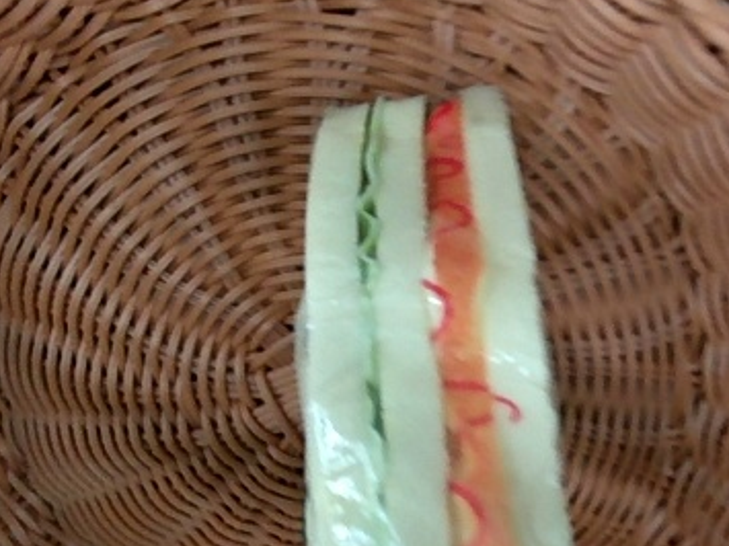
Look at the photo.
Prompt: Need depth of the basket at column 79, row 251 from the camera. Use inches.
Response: 9.5 inches

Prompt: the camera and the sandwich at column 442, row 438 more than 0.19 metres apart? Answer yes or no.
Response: no

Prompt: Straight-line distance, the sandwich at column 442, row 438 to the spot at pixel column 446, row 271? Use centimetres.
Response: 3.8 centimetres

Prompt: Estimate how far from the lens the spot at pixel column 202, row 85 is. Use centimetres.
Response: 22.6 centimetres

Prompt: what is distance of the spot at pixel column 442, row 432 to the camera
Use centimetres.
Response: 15.4 centimetres

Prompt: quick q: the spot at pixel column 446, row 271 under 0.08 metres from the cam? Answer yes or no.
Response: no

